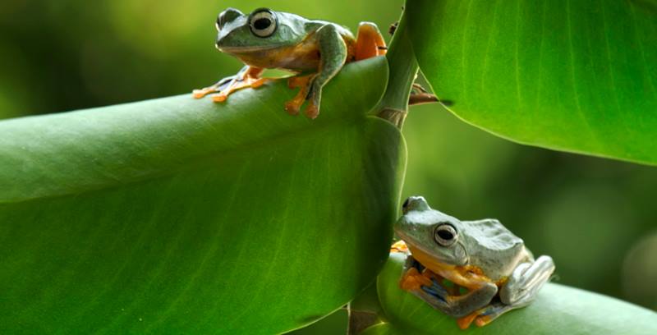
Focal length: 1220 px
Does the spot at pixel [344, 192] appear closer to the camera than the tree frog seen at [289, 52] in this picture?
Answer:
Yep.
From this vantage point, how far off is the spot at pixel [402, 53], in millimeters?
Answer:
329 mm.
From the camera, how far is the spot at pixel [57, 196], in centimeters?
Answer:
29.0 cm.
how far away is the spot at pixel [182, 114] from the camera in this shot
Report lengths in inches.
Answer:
12.2 in.
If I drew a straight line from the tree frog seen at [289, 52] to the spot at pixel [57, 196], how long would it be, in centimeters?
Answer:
11.5 cm.
